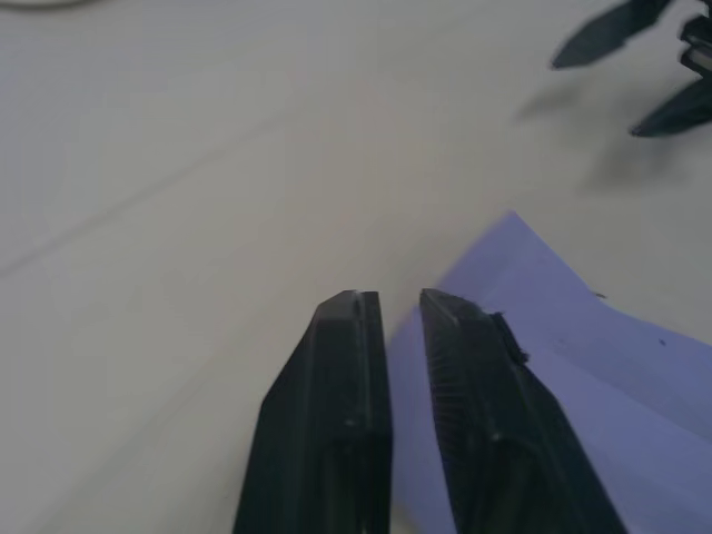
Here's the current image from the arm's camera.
- Give me the range from the camera to the surface at <612, 178>.
- Somewhere near 26.7 cm.
- In this picture, how far from the camera is the surface at <324, 377>?
- The depth is 6.4 cm.
- Could you tell me how far apart the surface at <506, 352> and the surface at <485, 355> really are?
- It comes to 0.4 cm.
- is the surface at <485, 355> nearer to camera compared to the surface at <607, 37>
Write 1 for yes and 0 for no.
- 1
- Tell me the distance from the camera to the surface at <461, 511>.
- It's about 6.7 cm away.
